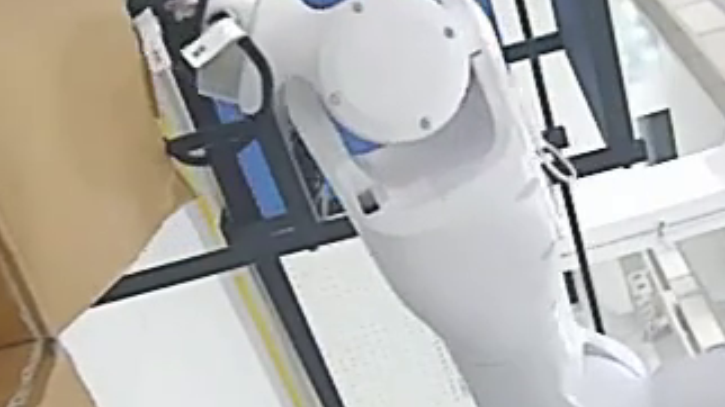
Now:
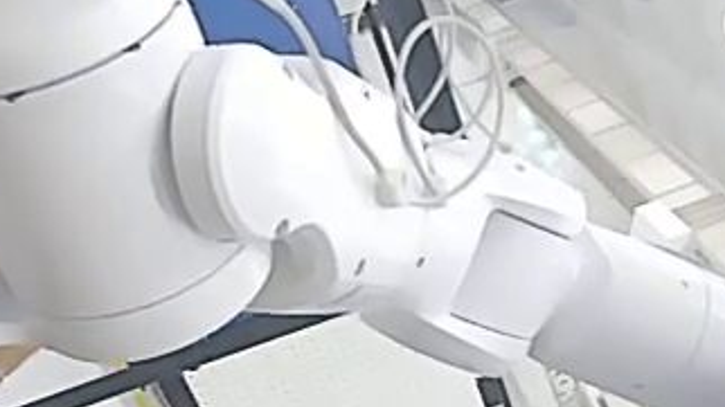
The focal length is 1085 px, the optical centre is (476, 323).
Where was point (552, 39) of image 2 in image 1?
out of view
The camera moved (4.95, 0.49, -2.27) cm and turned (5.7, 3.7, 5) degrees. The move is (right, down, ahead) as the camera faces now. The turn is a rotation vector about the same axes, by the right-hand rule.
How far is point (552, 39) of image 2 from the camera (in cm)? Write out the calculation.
Match in image 1: out of view, so can't triangulate
Estimated depth ≈ 650.5 cm
